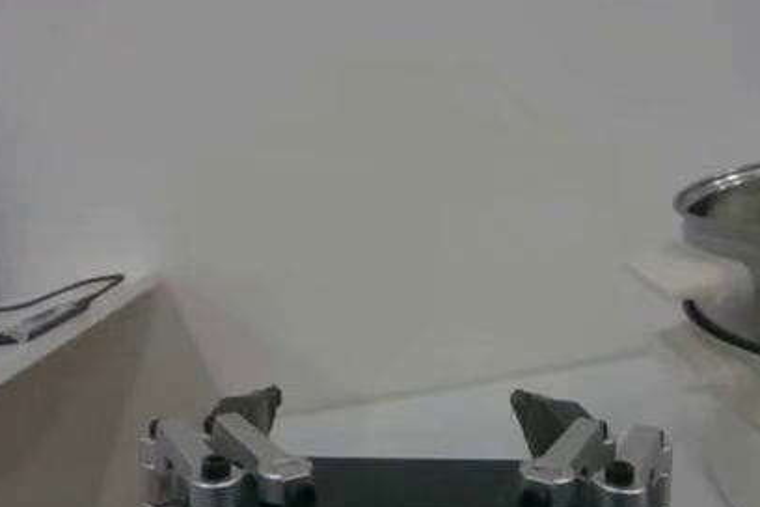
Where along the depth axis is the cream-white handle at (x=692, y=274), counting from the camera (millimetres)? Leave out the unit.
360
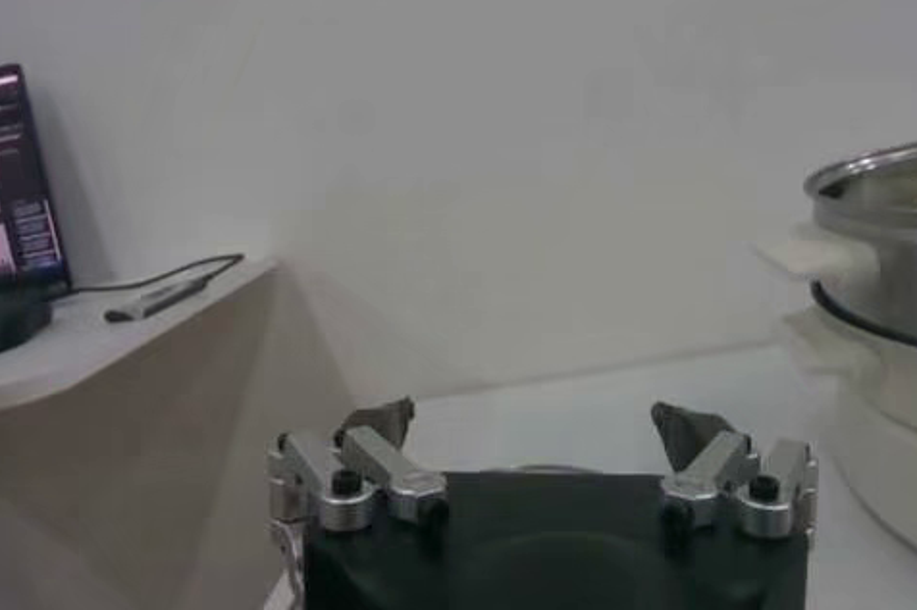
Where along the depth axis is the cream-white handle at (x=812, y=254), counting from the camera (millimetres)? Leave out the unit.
371
